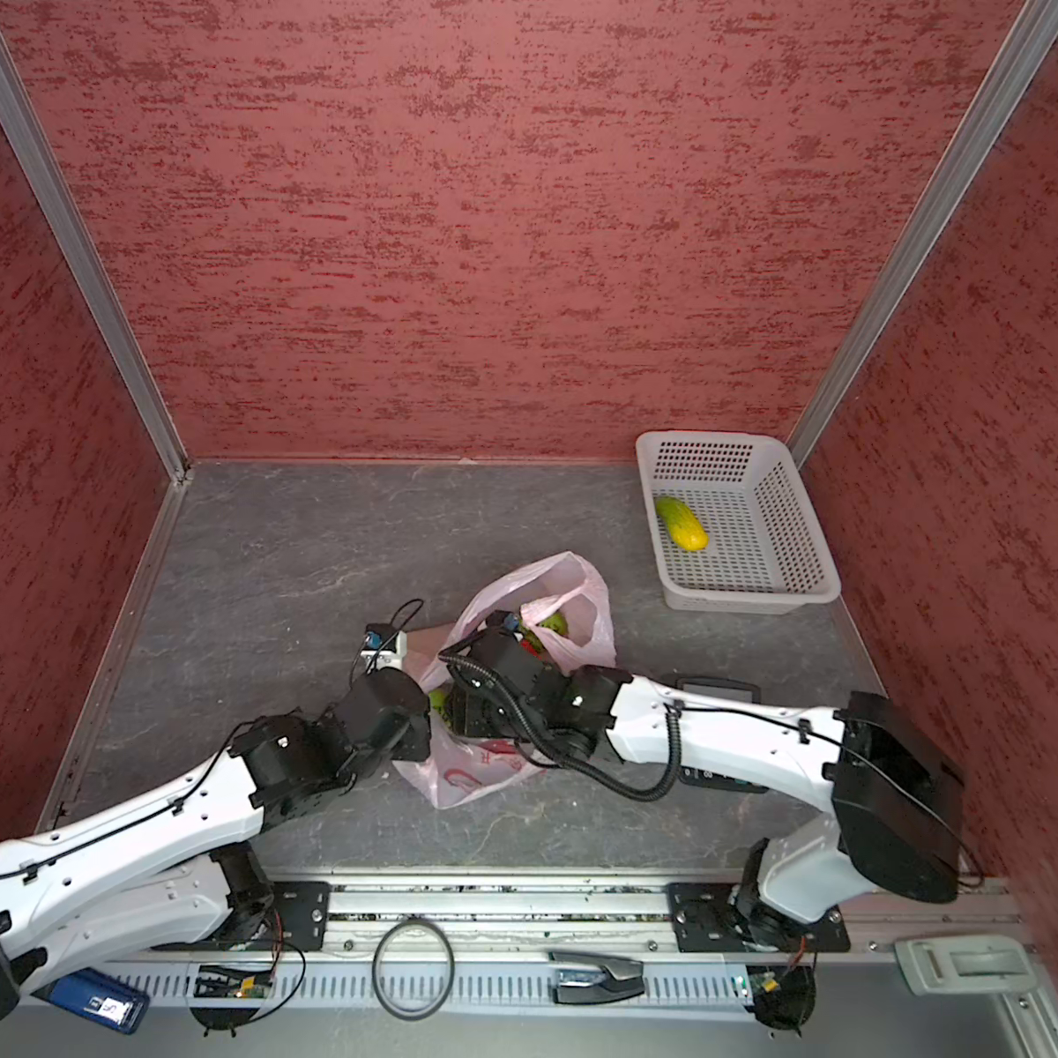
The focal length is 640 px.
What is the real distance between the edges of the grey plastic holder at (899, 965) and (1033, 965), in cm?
13.3
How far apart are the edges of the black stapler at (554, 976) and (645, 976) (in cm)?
10.1
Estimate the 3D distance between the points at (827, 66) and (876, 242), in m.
0.283
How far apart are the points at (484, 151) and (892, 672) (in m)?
0.977
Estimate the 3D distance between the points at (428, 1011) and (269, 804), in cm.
36.0
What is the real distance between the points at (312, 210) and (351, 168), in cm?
8.2
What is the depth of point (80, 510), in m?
0.958
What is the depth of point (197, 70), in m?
0.767
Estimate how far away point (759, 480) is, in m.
1.169
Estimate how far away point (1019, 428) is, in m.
0.766
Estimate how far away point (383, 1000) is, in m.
0.692
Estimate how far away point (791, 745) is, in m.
0.472
